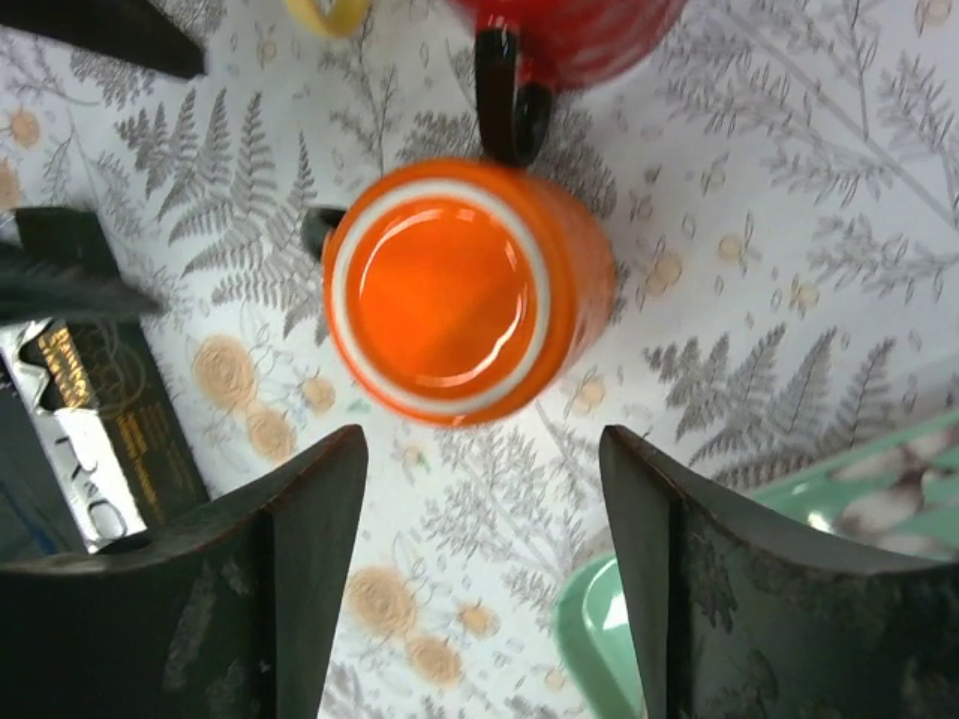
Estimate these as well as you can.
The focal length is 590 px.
> To bring the black handle at (321, 220) to the red mug at (537, 48), should the robot move it toward the left or the right side of the image?
Right.
> The orange mug at (471, 280) is the target. Which way does the black handle at (321, 220) have to move in the image to reach it, right or left?
Right.
> with the red mug at (537, 48) as reference, is the black handle at (321, 220) up or down in the image
Down.
> Which way, up or down in the image, would the red mug at (537, 48) have to slide to end up at the orange mug at (471, 280)?
Down.
